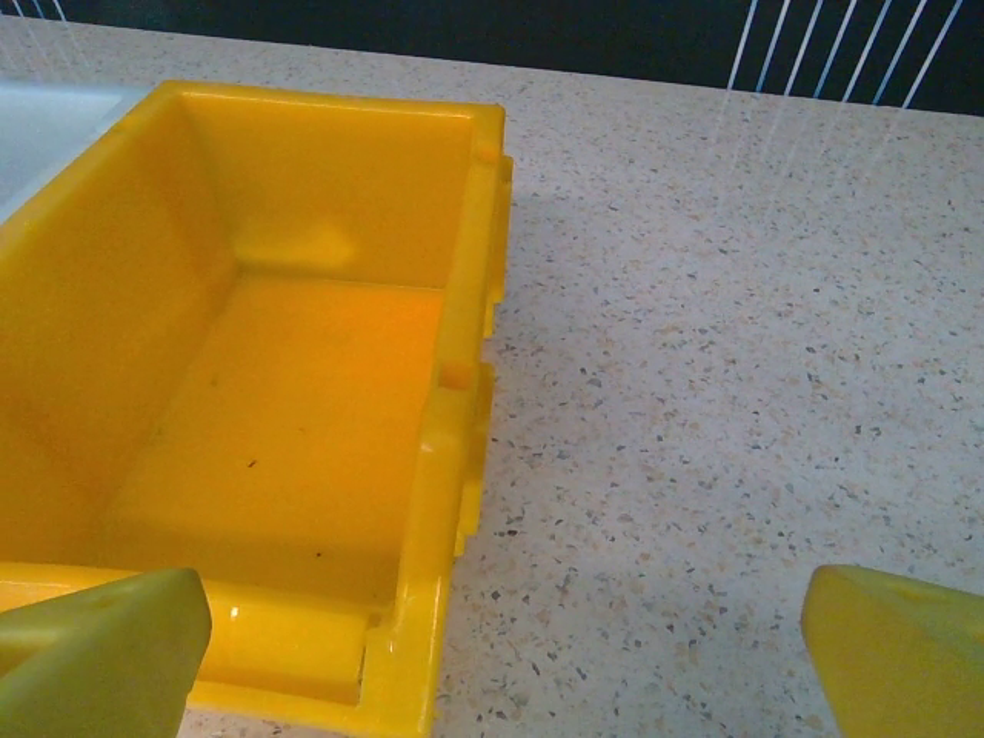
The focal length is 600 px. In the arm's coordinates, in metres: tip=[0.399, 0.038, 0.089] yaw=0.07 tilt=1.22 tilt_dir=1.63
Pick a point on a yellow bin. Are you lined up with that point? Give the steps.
Yellow bin: at (279, 417)
Spot straight below the gripper: (491, 727)
Offset right in the picture ≈ -0.073 m
Offset up in the picture ≈ 0.092 m
Picture right, in the arm's axes = (cos(yaw), sin(yaw)) = (cos(0.07), sin(0.07)) = (0.998, 0.070)
Picture up, in the arm's axes = (-sin(yaw), cos(yaw)) = (-0.070, 0.998)
Move = offset right * picture right + offset up * picture up = -0.073 * (0.998, 0.070) + 0.092 * (-0.070, 0.998) = (-0.079, 0.087) m
New position = tip + move = (0.399, 0.038) + (-0.079, 0.087) = (0.320, 0.125) m
Length of the move = sqrt((-0.079)^2 + 0.087^2) = 0.118 m
Lined up (within 0.02 m)? 0.118 >= 0.02, so no
